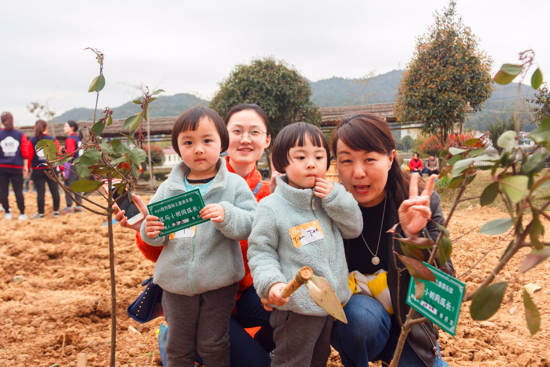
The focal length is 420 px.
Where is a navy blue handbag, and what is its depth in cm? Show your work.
Position in the image: (147, 303)
Edges: (138, 322), (156, 284)
Apparent size = √((156 - 138)² + (322 - 284)²) = 42 px
Real size ≈ 13.5 cm
Depth = focal length × real size / apparent size = 420 × 13.5 / 42 = 135.0 cm
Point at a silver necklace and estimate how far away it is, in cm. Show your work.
Position in the image: (374, 257)
Edges: (372, 263), (386, 194)
Apparent size = √((386 - 372)² + (263 - 194)²) = 70 px
Real size ≈ 21.1 cm
Depth = focal length × real size / apparent size = 420 × 21.1 / 70 = 126.6 cm
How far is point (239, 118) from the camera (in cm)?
154.1
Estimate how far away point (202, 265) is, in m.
1.191
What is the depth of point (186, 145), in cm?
124.7
